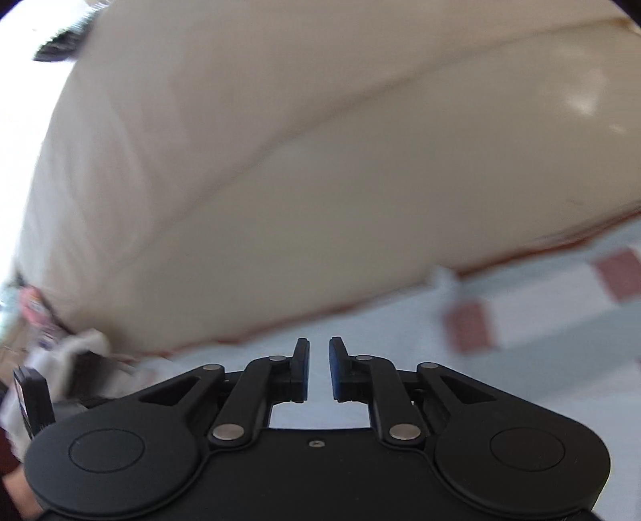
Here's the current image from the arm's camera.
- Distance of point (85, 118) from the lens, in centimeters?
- That's 27.2 centimeters.
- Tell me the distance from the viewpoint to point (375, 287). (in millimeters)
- About 370 millimeters.
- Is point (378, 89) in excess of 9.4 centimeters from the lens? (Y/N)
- Y
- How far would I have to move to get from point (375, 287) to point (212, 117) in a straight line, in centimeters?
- Somewhere around 27.4 centimeters.
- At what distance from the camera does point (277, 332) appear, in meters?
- About 0.442 meters from the camera.
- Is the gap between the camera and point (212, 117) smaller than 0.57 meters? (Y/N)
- Y
